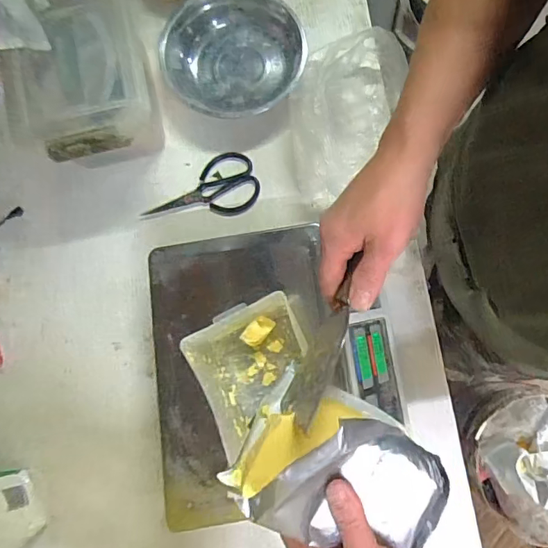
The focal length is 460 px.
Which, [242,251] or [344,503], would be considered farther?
[242,251]

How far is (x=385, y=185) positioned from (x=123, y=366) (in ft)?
1.718

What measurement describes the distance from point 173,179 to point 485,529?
2.735ft

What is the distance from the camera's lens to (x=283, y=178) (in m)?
0.726

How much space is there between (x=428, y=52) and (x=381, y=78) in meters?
0.414

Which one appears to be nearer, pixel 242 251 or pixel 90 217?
pixel 242 251

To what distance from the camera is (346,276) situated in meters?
0.380

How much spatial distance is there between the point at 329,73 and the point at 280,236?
25.9 centimetres

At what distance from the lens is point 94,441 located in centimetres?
73.9

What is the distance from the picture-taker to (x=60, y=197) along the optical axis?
0.766 meters

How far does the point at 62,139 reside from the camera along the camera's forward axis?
616mm

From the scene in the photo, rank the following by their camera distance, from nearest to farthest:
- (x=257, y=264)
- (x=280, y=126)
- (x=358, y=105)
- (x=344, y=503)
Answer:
(x=344, y=503) → (x=257, y=264) → (x=358, y=105) → (x=280, y=126)

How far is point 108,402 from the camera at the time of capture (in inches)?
28.97

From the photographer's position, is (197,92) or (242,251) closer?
(242,251)

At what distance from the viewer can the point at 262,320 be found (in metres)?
0.568

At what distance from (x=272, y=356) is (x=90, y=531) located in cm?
37.1

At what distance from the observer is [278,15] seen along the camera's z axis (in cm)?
72.1

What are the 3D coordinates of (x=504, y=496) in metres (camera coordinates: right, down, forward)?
(0.532, 0.497, 1.060)

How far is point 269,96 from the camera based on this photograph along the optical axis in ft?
2.469

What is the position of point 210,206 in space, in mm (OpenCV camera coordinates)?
(-93, -111, 735)

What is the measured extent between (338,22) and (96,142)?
44.5 centimetres

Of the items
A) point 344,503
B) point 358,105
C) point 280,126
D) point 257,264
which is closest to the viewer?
point 344,503

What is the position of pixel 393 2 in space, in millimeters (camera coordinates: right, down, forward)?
(326, -746, 1137)
